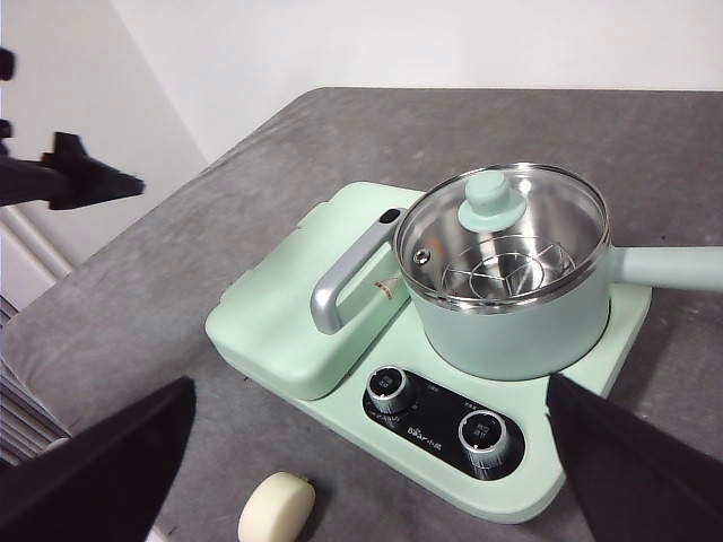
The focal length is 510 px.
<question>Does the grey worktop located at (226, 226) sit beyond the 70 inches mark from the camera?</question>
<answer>No.</answer>
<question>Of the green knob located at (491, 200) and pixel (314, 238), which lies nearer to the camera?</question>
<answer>green knob located at (491, 200)</answer>
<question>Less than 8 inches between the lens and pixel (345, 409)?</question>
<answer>No.</answer>
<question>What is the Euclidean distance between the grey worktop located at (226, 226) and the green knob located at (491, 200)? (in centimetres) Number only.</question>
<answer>55.5</answer>
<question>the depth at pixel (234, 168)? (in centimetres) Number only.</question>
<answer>94.9</answer>
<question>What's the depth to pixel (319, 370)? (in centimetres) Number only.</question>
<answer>41.9</answer>
